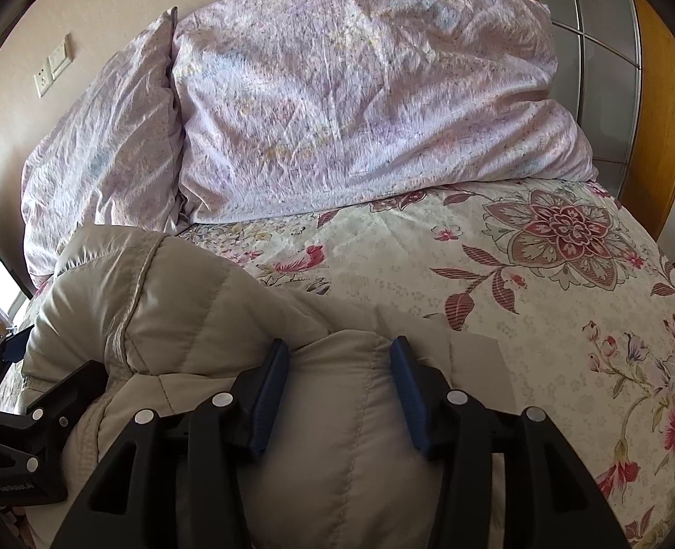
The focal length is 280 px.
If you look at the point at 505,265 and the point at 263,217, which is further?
the point at 263,217

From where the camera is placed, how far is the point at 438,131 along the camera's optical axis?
9.37 inches

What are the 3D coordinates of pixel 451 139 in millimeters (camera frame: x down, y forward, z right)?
(-140, 243, 118)

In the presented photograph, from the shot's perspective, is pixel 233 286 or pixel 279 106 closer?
pixel 233 286

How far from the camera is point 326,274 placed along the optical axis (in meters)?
0.22

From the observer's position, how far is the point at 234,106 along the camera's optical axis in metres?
0.26

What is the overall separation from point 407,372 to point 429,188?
0.24 metres

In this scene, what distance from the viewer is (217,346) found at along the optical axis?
109 mm

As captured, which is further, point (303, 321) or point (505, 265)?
point (505, 265)

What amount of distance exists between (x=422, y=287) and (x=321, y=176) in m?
0.17

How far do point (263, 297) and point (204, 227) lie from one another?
0.817ft

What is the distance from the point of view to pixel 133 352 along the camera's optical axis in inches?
3.66

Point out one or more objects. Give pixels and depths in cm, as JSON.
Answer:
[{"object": "floral quilt", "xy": [496, 300], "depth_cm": 17.0}]

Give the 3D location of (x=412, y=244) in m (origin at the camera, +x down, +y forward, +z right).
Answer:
(-0.025, 0.226, 0.063)

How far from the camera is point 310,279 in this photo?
0.717ft

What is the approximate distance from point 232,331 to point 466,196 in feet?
0.84

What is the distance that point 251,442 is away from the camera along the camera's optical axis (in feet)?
0.21

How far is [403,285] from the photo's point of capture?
0.645ft
